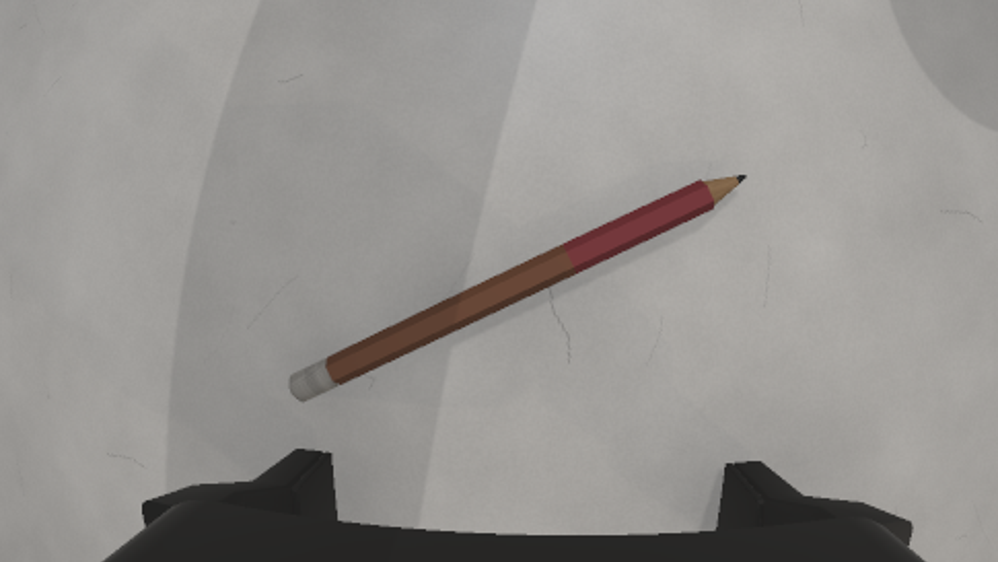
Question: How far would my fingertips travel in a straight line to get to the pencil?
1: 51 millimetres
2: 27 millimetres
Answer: 1

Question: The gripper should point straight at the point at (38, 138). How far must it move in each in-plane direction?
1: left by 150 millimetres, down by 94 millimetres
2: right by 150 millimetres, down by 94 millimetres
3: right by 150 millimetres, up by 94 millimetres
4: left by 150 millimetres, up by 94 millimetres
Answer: 4

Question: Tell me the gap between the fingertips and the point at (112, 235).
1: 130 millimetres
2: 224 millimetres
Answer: 1

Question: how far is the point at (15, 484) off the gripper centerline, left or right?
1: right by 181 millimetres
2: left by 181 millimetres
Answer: 2

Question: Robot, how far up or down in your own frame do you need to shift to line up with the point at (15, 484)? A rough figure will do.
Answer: Down by 20 millimetres

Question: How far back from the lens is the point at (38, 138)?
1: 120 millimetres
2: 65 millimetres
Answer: 1

